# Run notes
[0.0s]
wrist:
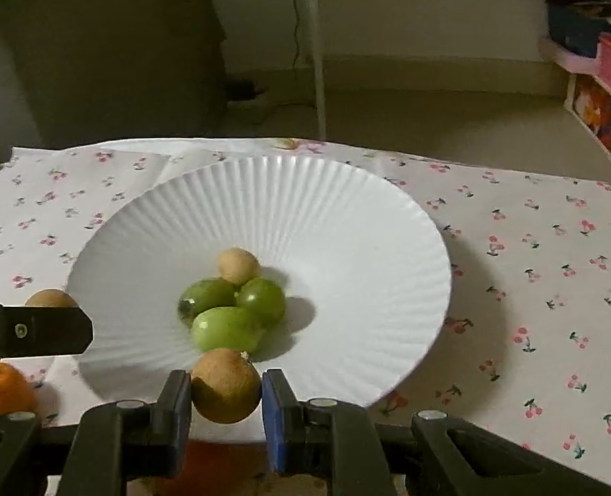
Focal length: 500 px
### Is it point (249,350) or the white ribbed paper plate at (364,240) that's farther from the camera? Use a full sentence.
Measured from the camera, the farther of point (249,350) and the white ribbed paper plate at (364,240) is the white ribbed paper plate at (364,240).

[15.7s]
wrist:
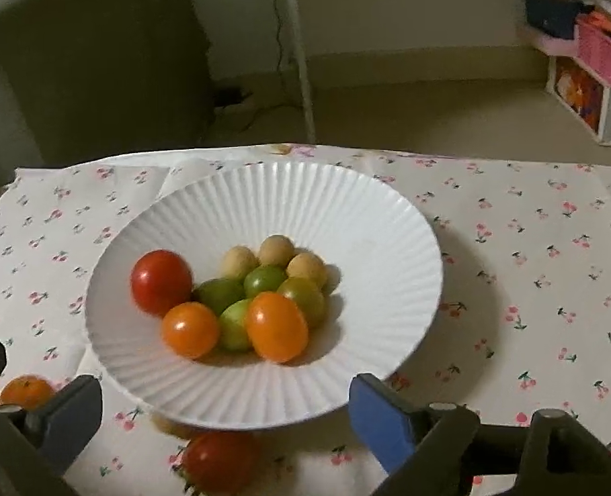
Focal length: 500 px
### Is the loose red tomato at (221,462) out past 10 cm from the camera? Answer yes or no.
Yes

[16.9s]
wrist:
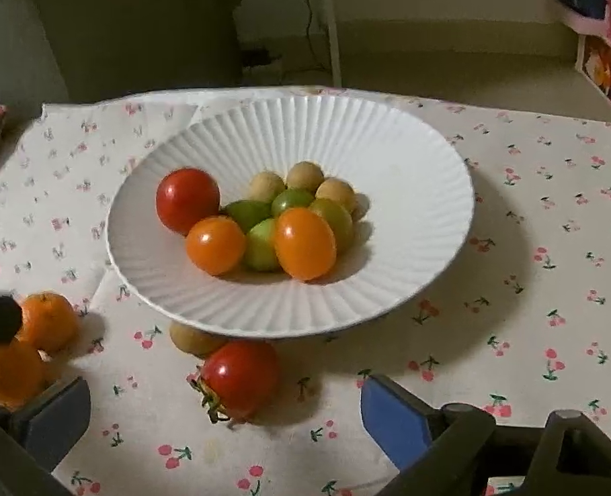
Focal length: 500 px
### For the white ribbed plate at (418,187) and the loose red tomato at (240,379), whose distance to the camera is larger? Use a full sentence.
Measured from the camera, the farther of the white ribbed plate at (418,187) and the loose red tomato at (240,379) is the white ribbed plate.

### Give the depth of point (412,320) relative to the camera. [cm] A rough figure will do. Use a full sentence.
Point (412,320) appears at a camera distance of 26 cm.

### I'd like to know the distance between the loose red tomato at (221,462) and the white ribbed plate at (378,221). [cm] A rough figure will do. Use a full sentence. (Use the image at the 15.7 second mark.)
The real-world distance between the loose red tomato at (221,462) and the white ribbed plate at (378,221) is approximately 18 cm.

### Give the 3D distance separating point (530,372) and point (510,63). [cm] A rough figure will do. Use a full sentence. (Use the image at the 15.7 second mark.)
Measured point to point, point (530,372) and point (510,63) are 127 cm apart.

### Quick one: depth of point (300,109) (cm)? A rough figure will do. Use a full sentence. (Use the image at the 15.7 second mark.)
The estimated depth of point (300,109) from the camera is 124 cm.

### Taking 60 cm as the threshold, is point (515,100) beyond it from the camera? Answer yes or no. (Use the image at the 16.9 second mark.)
Yes

